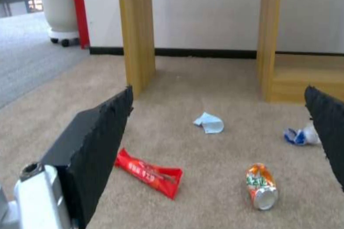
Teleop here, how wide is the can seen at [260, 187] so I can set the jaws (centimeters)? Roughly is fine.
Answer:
Something like 7 cm.
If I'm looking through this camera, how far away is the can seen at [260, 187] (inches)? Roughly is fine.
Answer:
21 in or so.
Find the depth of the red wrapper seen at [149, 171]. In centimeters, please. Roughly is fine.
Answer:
About 60 cm from the camera.
